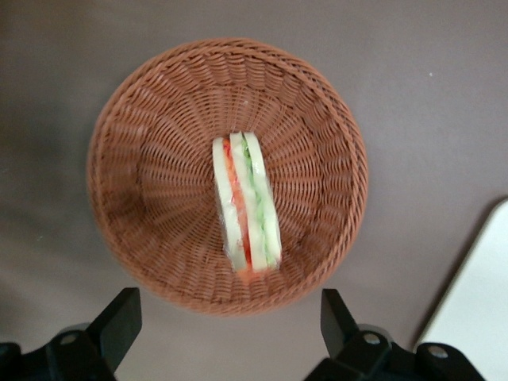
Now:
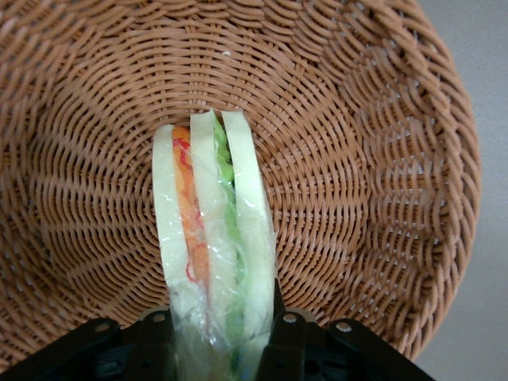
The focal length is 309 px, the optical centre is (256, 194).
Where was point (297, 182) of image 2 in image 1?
[282, 167]
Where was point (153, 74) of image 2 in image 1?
[209, 112]
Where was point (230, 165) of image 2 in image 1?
[250, 158]
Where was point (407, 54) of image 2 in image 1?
[328, 107]
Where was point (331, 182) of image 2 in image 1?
[300, 167]
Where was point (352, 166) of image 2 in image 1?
[312, 160]
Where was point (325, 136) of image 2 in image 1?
[297, 143]
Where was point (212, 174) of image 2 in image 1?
[242, 161]
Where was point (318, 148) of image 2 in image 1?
[293, 150]
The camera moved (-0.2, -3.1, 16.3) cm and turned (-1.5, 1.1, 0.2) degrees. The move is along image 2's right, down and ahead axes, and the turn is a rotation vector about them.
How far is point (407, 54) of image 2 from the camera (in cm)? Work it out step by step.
Match in image 1: (328, 107)
Lens distortion: small
Without the rotation = (328, 107) rotated by (1.5, -1.1, -0.2) degrees = (322, 98)
Disparity in x = 322 − 407 = -85 px
Pixels from centre = 322 − 256 = 66 px
Depth = (focal length × move right − pixels from centre × move ahead) ÷ disparity = (309 × (-0.2) − 66 × 16.3) ÷ (-85) = (-61.8 − 1075.8) ÷ (-85) = -1137.6 ÷ (-85) = 13.4 cm
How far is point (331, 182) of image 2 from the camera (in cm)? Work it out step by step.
Match in image 1: (300, 167)
Lens distortion: small
Without the rotation = (300, 167) rotated by (1.5, -1.1, -0.2) degrees = (294, 159)
Disparity in x = 294 − 331 = -37 px
Pixels from centre = 294 − 256 = 38 px
Depth = (focal length × move right − pixels from centre × move ahead) ÷ disparity = (309 × (-0.2) − 38 × 16.3) ÷ (-37) = (-61.8 − 619.4) ÷ (-37) = -681.2 ÷ (-37) = 18.4 cm
